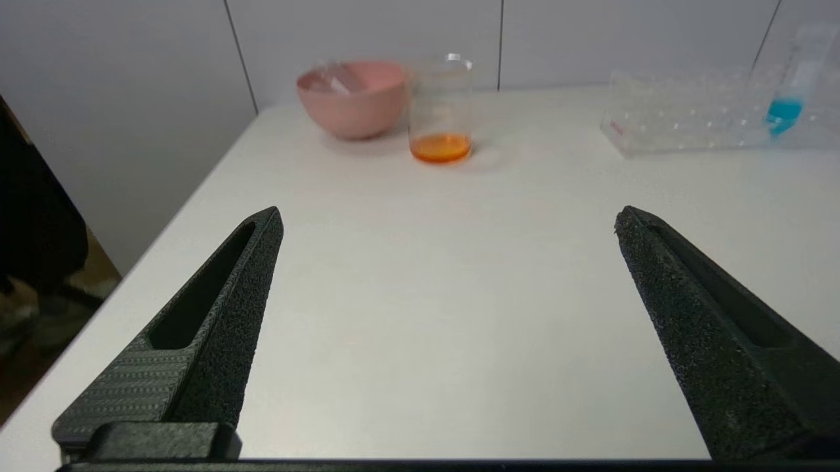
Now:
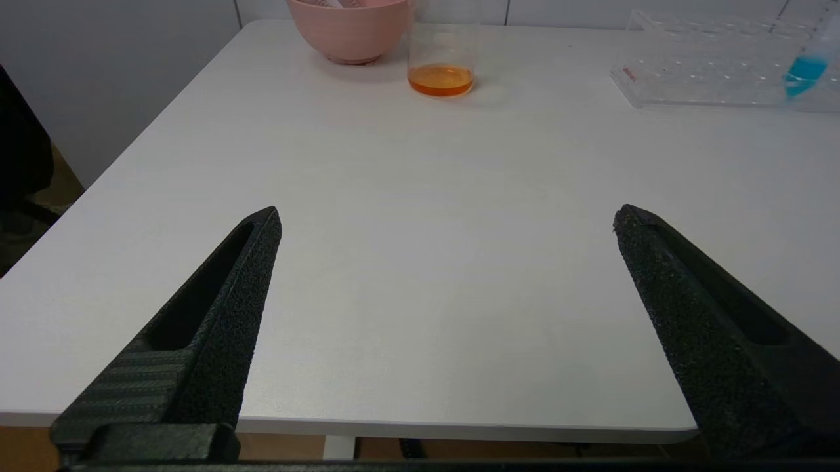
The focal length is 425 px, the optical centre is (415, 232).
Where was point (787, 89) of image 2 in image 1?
[770, 129]
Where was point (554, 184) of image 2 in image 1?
[553, 238]
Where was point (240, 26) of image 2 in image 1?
[256, 114]
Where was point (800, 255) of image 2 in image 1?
[800, 291]
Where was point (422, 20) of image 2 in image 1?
[419, 97]
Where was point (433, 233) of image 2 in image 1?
[440, 294]
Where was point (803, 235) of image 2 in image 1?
[801, 271]
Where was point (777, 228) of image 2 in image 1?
[774, 265]
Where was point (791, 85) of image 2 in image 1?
[772, 125]
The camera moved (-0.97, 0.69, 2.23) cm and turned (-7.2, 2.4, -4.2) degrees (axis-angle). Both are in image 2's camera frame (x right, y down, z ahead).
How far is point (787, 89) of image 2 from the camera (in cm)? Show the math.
Same point in image 1: (770, 129)
Lens distortion: small
Without the rotation = (770, 129) rotated by (7.2, -2.4, 4.2) degrees = (761, 101)
Disparity in x = 761 - 787 = -26 px
Pixels from centre = 761 - 415 = 346 px
Depth = (focal length × move right - pixels from centre × move ahead) / disparity = (425 × (-0.97) - 346 × 2.23) / (-26) = (-412.25 - 771.58) / (-26) = -1183.83 / (-26) = 45.5 cm
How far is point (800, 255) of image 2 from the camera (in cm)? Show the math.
Same point in image 1: (800, 291)
Lens distortion: small
Without the rotation = (800, 291) rotated by (7.2, -2.4, 4.2) degrees = (761, 262)
Disparity in x = 761 - 800 = -39 px
Pixels from centre = 761 - 415 = 346 px
Depth = (focal length × move right - pixels from centre × move ahead) / disparity = (425 × (-0.97) - 346 × 2.23) / (-39) = (-412.25 - 771.58) / (-39) = -1183.83 / (-39) = 30.4 cm
